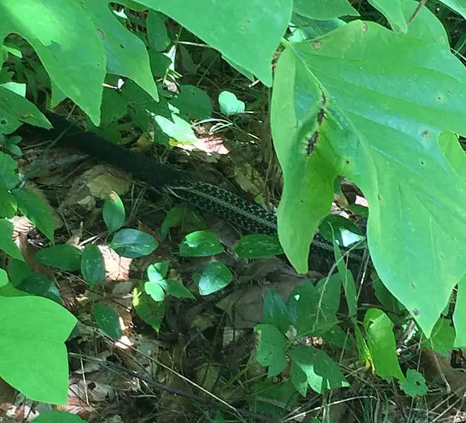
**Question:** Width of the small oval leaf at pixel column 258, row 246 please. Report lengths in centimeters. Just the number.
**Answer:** 2.4

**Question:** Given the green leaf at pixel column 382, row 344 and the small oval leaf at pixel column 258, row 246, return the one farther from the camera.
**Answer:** small oval leaf

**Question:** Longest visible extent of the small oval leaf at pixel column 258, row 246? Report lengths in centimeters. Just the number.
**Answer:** 4.7

